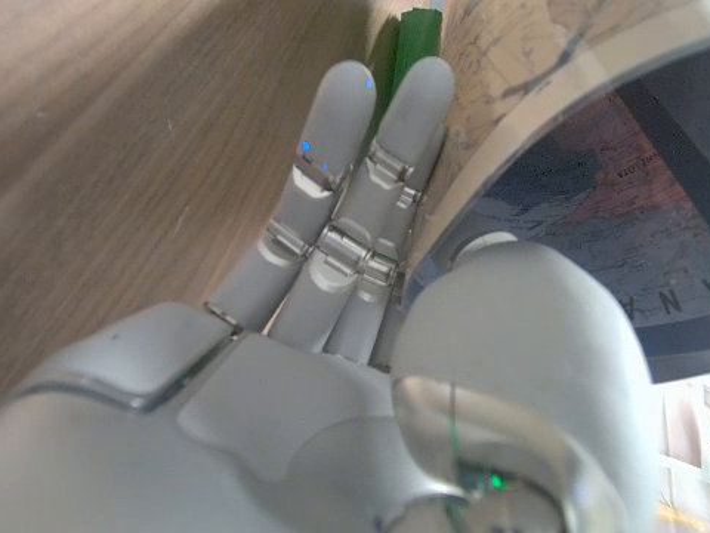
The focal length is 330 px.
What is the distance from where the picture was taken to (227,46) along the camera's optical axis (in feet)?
0.672

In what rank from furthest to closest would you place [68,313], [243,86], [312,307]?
[243,86], [68,313], [312,307]

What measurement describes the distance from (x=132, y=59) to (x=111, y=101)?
0.020 m

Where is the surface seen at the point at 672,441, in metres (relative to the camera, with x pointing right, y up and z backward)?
(0.607, -0.310, -0.570)

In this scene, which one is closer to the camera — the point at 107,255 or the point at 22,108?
the point at 22,108

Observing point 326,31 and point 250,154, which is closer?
point 250,154

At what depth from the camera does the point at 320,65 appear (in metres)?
0.324

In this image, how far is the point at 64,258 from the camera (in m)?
0.141

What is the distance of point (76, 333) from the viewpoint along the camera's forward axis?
0.149 meters

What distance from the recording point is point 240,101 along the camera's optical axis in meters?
0.225

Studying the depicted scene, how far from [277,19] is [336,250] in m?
0.224

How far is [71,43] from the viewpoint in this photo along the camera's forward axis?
0.432ft

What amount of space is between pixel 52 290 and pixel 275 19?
0.211 meters

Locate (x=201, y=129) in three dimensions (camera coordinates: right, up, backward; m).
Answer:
(-0.086, 0.071, -0.197)

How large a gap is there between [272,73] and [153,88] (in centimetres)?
10.9

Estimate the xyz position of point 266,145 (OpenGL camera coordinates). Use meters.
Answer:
(-0.066, 0.085, -0.262)

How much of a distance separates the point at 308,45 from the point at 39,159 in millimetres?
231

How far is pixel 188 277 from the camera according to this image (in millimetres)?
206

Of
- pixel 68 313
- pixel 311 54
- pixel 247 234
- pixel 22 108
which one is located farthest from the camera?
pixel 311 54

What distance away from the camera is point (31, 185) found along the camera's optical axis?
0.417ft

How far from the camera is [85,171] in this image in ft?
0.469

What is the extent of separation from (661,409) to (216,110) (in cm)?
86.5

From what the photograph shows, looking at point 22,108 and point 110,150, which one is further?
point 110,150
